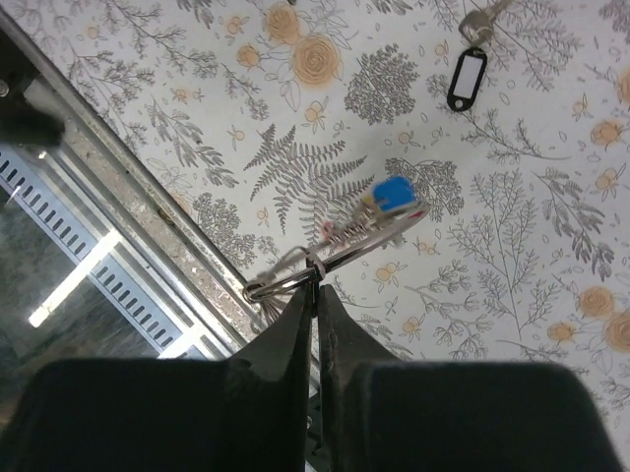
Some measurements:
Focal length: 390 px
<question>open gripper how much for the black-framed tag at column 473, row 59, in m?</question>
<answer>0.021 meters</answer>
